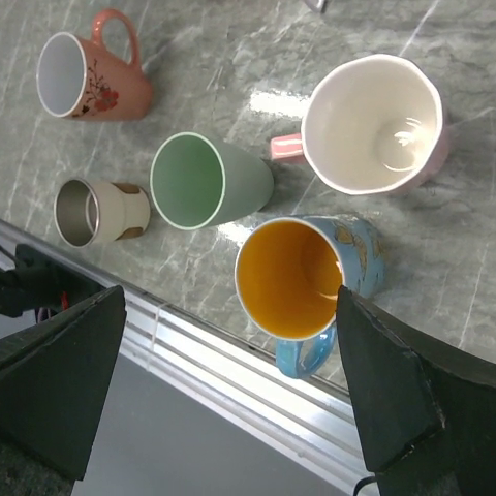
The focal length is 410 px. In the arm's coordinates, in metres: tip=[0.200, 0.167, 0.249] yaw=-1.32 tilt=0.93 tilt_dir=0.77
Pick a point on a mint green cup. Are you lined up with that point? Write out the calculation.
Mint green cup: at (208, 183)
Going straight down, the gripper lands at: (353, 255)
Offset right in the image ≈ -0.157 m
Offset up in the image ≈ 0.053 m
Image right, in the arm's axes = (cos(yaw), sin(yaw)) = (cos(-1.32), sin(-1.32)) = (0.248, -0.969)
Image up, in the arm's axes = (-sin(yaw), cos(yaw)) = (0.969, 0.248)
Move = offset right · image right + offset up · image up = -0.157 · (0.248, -0.969) + 0.053 · (0.969, 0.248) = (0.012, 0.165) m
Goal = tip + move = (0.200, 0.167) + (0.012, 0.165) = (0.212, 0.332) m
Length of the move = √(0.012² + 0.165²) = 0.165 m
Lined up (within 0.02 m)? 0.165 ≥ 0.02, so no
